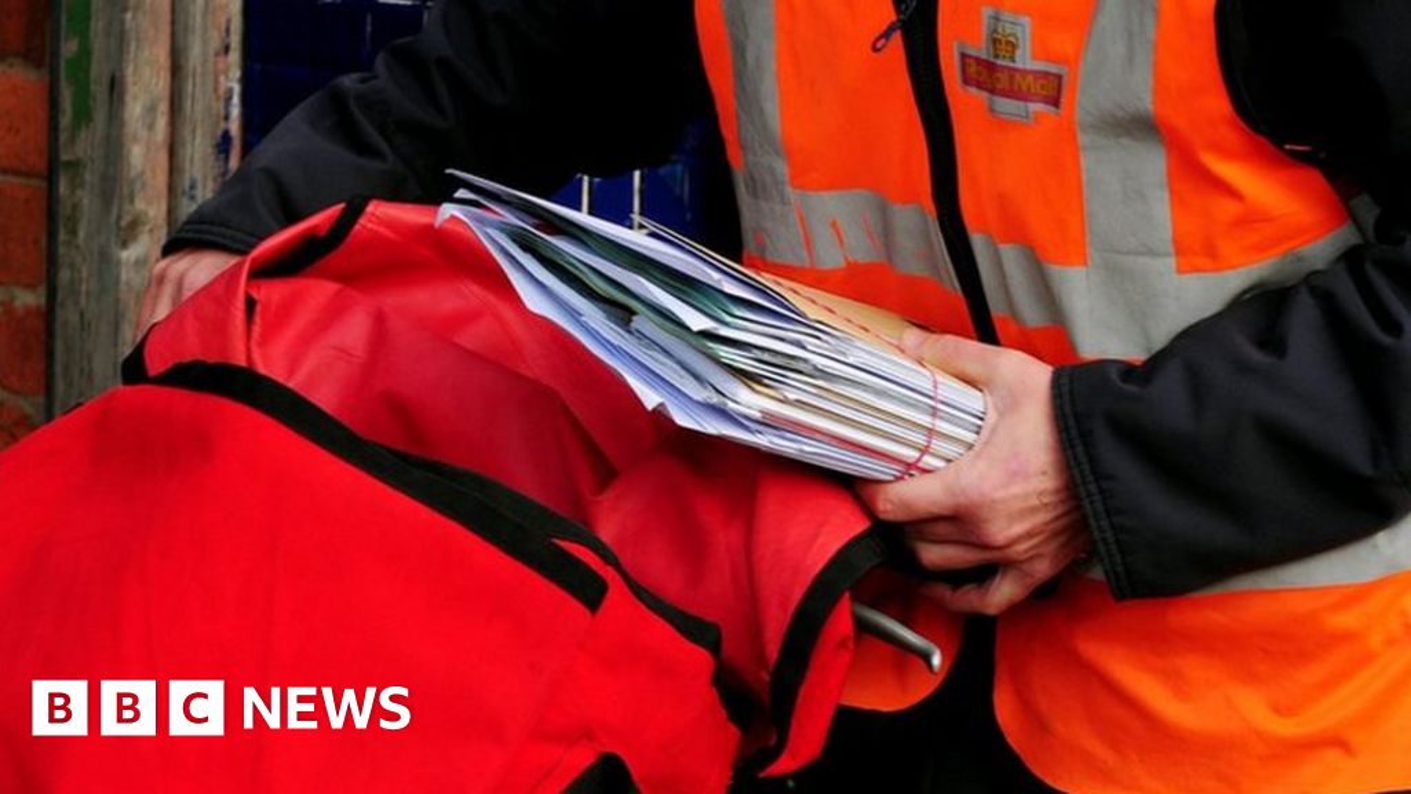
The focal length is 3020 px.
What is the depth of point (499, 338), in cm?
131.4
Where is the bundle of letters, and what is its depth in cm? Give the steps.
Pixel: (726, 339)
Edge pixels: (444, 208), (963, 450)
Size in pixels = sqrt((963 - 444)^2 + (450 - 208)^2) = 573 px
Real size: about 23.0 cm
Depth = focal length * real size / size in pixels = 3020 * 23.0 / 573 = 121.2 cm
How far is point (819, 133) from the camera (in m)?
1.36
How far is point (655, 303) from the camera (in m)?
1.20
